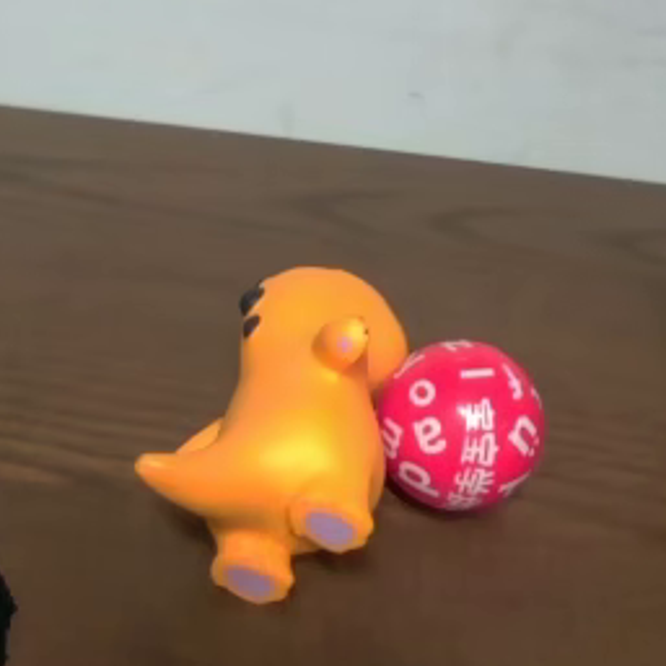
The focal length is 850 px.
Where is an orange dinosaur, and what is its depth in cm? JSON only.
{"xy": [275, 472], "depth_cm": 25.3}
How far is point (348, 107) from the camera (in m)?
0.598
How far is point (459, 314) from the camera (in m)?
0.444
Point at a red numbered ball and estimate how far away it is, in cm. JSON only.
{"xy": [462, 410], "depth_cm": 29.2}
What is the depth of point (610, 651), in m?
0.282
